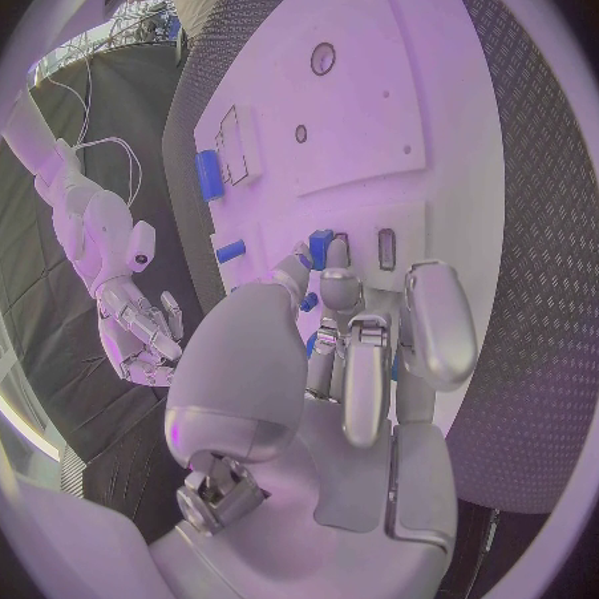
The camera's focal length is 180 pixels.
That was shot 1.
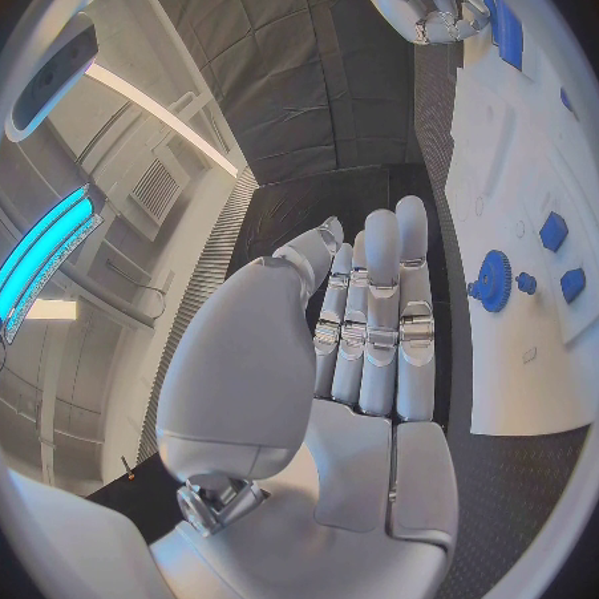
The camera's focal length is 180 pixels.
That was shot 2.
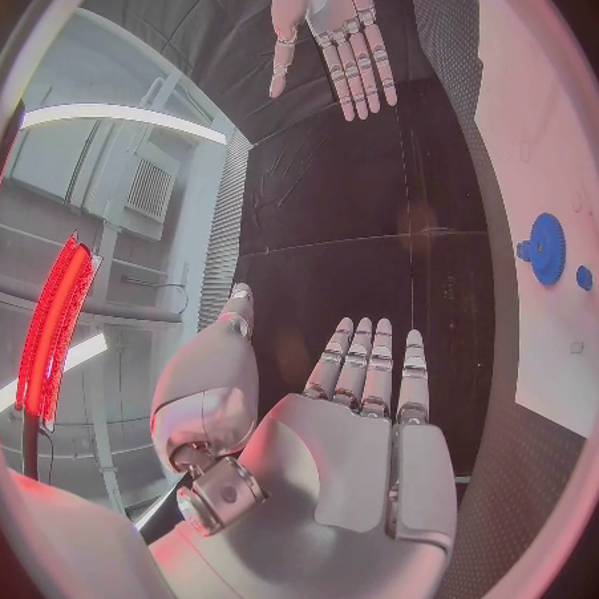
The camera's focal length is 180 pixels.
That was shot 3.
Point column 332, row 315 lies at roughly 28.8 inches from the camera.
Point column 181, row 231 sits 61.4 inches from the camera.
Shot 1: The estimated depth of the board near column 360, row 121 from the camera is 3.6 inches.
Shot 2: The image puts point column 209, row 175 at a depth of 76.0 inches.
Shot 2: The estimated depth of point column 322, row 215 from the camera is 41.3 inches.
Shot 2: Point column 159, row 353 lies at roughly 46.0 inches from the camera.
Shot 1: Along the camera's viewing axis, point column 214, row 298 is 17.9 inches out.
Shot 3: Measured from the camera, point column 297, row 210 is 36.2 inches away.
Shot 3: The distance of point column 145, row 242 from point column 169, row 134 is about 43.5 inches.
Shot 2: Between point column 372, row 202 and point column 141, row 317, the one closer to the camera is point column 372, row 202.
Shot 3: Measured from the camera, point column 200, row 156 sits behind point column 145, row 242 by 10.6 inches.
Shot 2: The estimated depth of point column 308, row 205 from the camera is 44.7 inches.
